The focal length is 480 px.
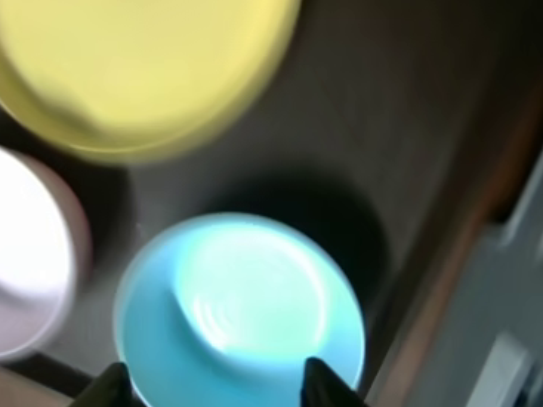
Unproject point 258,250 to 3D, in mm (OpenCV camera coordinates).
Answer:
(-8, 25, 255)

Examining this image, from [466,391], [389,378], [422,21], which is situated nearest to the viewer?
[466,391]

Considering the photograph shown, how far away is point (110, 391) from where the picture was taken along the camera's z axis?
0.247ft

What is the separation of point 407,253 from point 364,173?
48 mm

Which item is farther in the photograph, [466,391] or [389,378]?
[389,378]

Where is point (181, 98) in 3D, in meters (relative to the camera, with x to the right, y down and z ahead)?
(-0.049, -0.057, 0.258)

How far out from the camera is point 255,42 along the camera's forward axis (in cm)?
24.7

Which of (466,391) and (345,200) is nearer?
(466,391)

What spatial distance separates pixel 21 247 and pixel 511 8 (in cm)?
28.9

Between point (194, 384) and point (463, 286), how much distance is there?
5.93 inches

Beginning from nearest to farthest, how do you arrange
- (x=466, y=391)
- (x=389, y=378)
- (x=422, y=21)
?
(x=466, y=391)
(x=422, y=21)
(x=389, y=378)

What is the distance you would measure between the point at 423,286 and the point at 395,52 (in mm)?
121

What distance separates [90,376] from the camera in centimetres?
28.8

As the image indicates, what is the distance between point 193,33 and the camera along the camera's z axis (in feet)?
0.83

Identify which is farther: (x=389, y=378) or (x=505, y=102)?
(x=389, y=378)

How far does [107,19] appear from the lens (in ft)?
0.84

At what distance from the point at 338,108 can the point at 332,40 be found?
0.111ft

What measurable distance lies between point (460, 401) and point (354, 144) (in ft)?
0.43

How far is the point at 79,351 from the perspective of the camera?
28.6cm

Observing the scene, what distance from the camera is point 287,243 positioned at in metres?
0.24

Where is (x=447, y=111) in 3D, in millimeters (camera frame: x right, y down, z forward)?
(85, -45, 252)

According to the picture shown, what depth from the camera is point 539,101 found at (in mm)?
248

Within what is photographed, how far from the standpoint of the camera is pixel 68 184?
27.2cm
